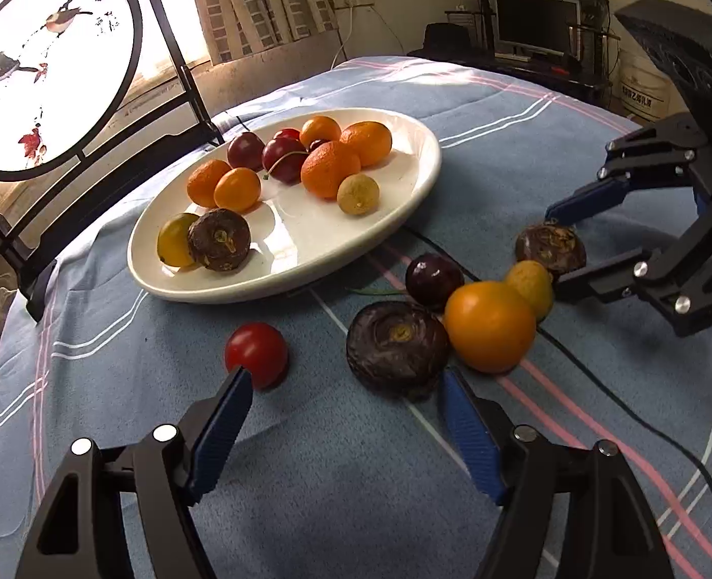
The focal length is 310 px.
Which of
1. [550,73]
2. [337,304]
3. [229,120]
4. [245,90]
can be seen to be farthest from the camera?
[245,90]

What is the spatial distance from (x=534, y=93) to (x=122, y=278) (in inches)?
21.20

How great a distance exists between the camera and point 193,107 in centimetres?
31.8

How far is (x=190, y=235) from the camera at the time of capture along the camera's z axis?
17.0cm

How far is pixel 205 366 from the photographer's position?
0.150m

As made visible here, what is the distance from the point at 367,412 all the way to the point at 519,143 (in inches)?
10.89

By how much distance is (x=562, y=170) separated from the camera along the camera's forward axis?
21.1 centimetres

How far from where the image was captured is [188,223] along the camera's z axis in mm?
188

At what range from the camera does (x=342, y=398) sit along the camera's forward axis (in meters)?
0.132

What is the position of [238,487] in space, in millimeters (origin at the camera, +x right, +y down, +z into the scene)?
(-49, 85, 107)

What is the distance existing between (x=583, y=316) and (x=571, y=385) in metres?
0.040

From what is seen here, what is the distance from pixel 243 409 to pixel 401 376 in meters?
0.059

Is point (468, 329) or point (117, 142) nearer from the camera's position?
point (468, 329)

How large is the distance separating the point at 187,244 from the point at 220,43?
883 millimetres

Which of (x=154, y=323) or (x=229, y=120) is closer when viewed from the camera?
(x=154, y=323)

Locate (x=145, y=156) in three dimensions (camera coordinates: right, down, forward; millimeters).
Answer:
(-276, -176, 315)

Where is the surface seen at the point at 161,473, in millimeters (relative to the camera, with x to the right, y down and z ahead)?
(-45, 43, 53)

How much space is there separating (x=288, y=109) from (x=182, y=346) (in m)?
0.434

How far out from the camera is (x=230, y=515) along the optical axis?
0.098 metres

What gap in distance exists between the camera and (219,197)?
219 millimetres

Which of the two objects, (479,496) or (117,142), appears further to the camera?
(117,142)

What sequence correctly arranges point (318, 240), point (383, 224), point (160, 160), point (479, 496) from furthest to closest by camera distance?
point (160, 160) > point (318, 240) > point (383, 224) > point (479, 496)

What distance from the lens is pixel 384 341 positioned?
0.393ft
